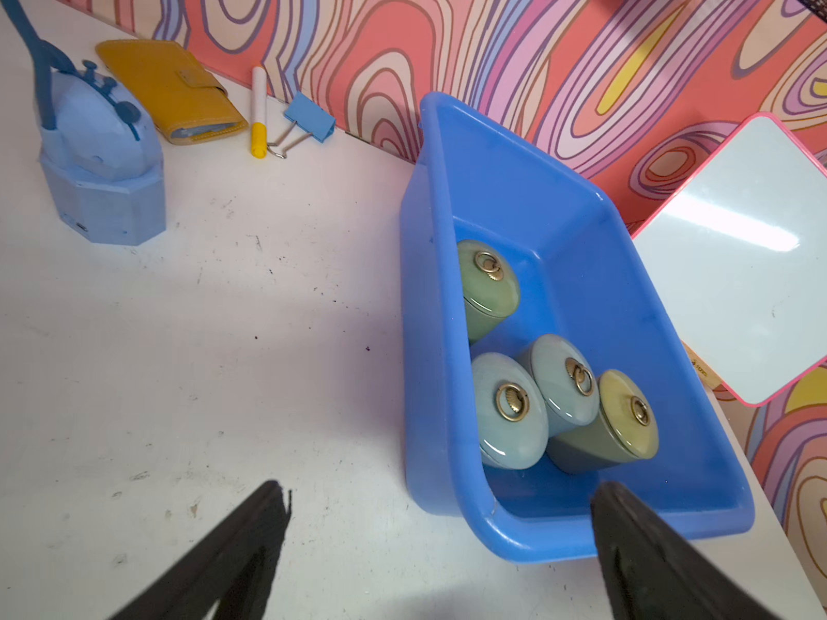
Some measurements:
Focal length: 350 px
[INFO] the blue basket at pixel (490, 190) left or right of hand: right
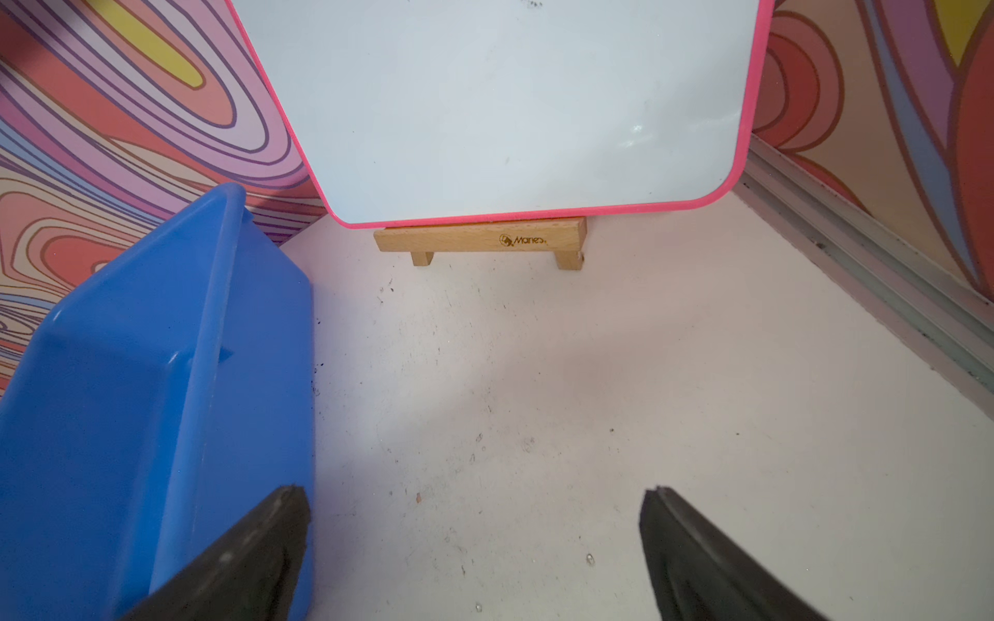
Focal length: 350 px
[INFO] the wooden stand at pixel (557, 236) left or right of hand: right
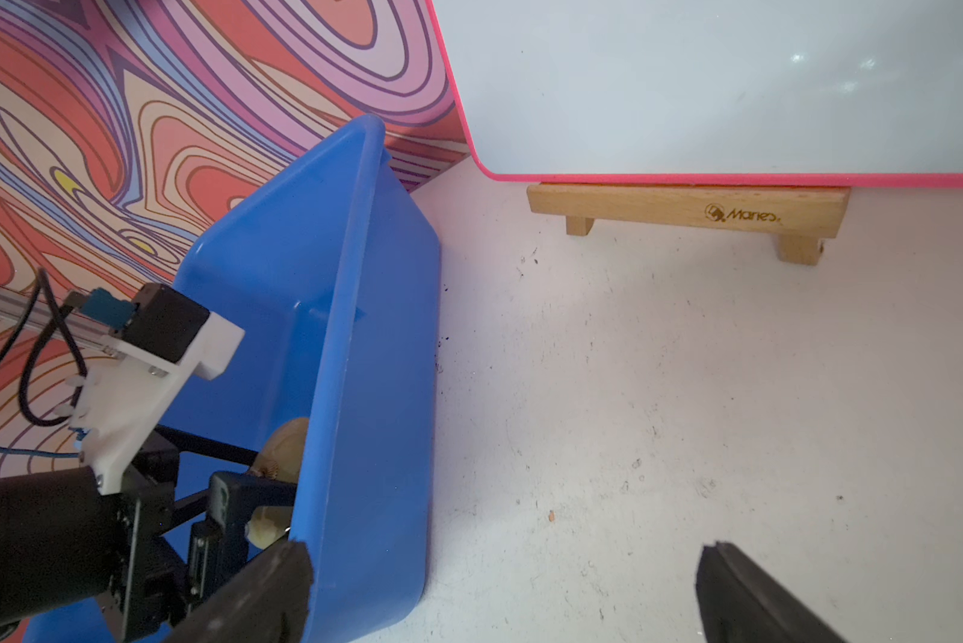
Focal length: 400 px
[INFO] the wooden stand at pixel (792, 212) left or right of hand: right
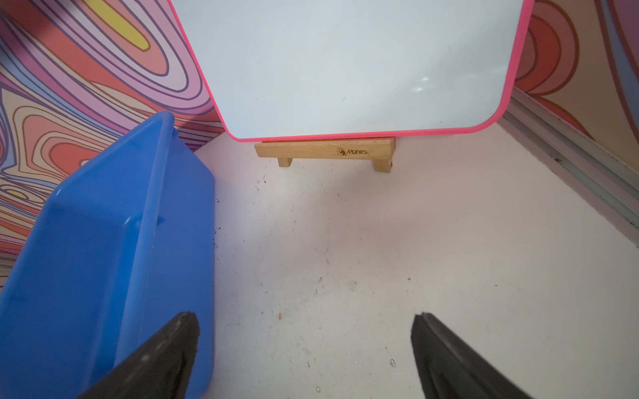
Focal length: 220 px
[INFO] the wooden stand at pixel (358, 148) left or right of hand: right
